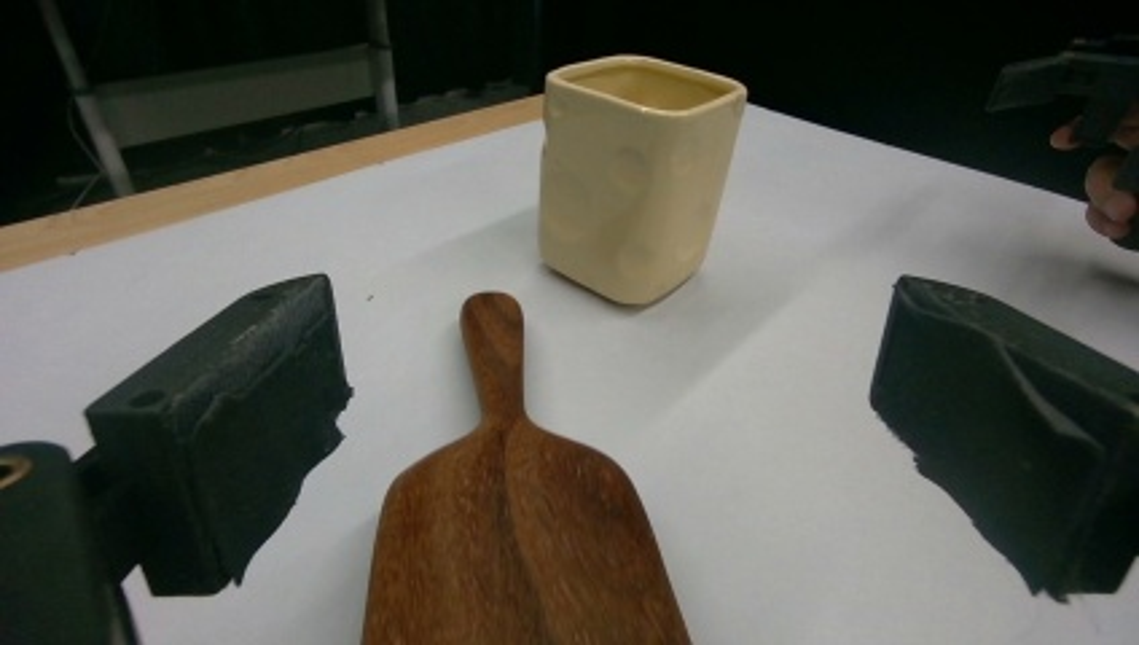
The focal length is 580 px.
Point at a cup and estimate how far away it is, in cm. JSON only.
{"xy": [640, 176], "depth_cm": 26.8}
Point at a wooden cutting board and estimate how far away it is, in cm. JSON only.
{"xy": [519, 538], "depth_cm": 15.6}
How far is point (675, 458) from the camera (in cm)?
23.9
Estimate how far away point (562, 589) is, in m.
0.145
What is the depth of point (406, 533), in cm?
16.0
